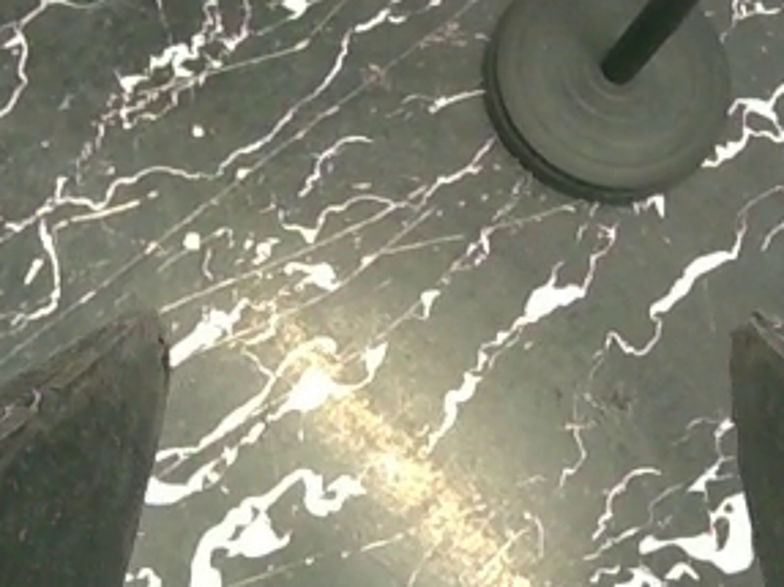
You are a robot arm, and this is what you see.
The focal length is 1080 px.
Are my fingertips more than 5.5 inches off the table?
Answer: Yes
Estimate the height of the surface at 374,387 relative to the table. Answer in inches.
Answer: Approximately 0.0 inches
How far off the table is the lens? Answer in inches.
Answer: Approximately 17.9 inches
